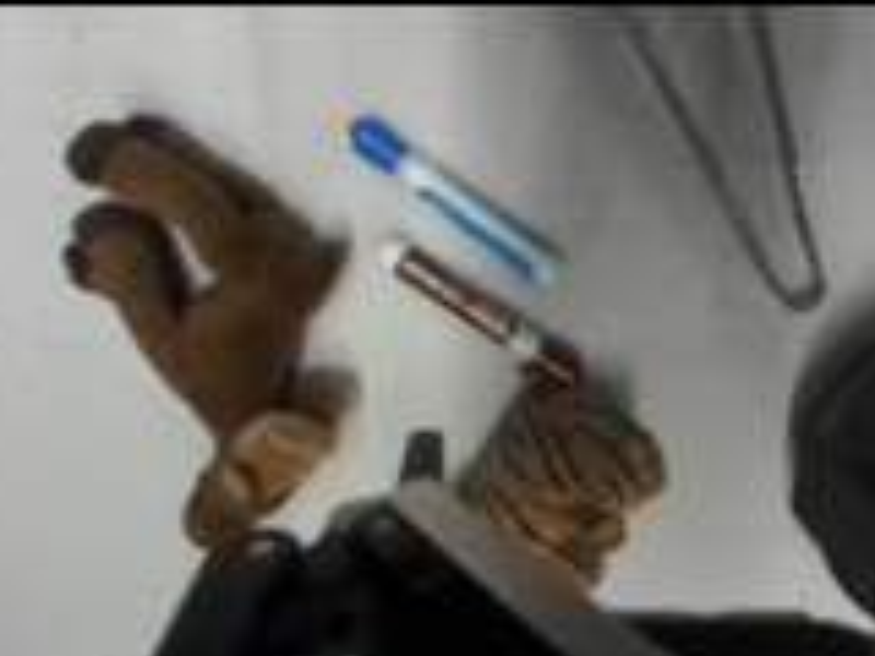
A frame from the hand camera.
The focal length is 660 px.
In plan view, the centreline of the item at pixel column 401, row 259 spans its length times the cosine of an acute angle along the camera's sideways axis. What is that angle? 34°.
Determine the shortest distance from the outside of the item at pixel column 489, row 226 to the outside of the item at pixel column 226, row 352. 4.2 cm.
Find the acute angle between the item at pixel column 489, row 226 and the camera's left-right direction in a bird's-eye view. 34°.
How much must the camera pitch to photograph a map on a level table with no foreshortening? 21°.
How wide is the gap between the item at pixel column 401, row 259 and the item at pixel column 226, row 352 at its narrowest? 1.8 cm.
